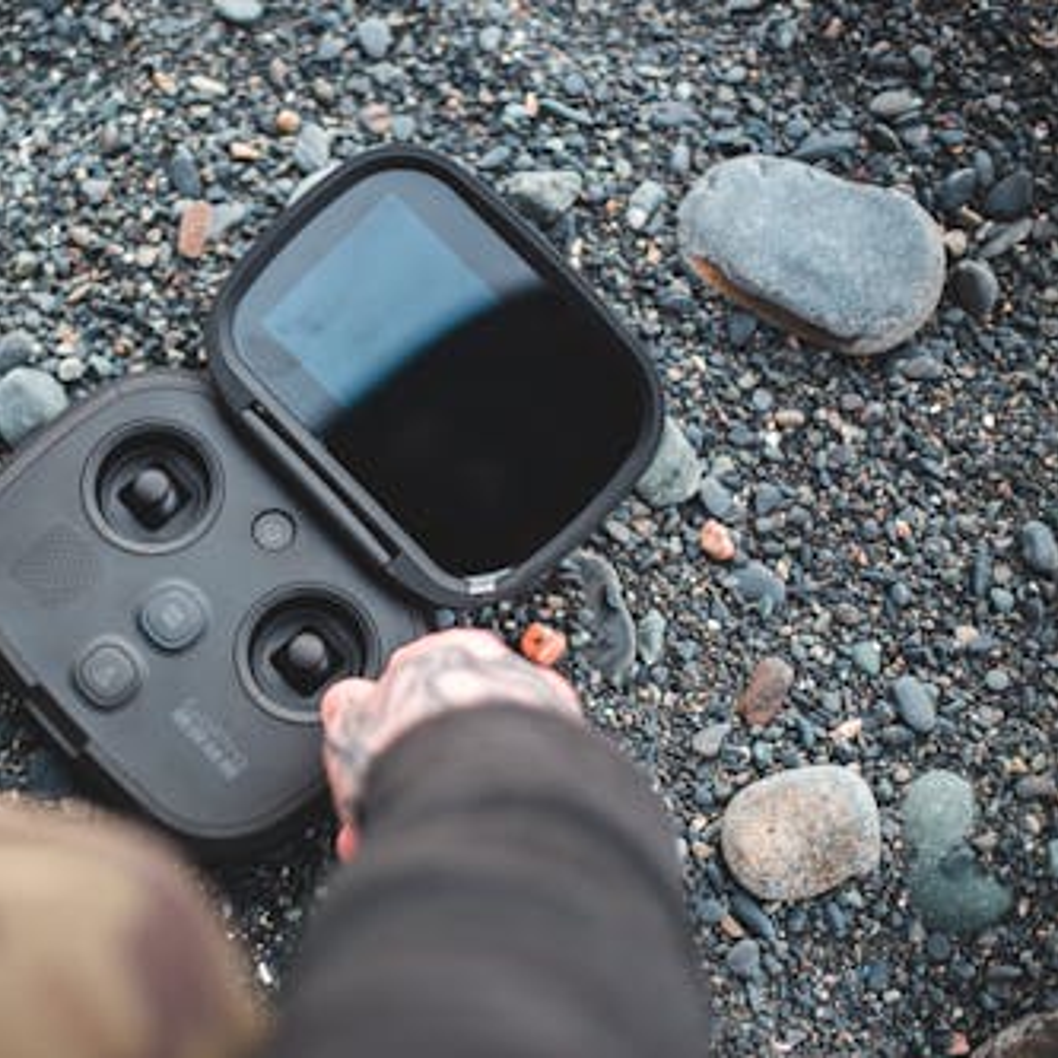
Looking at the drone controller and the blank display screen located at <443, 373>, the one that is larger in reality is the drone controller.
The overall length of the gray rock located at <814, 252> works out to 9.9 cm.
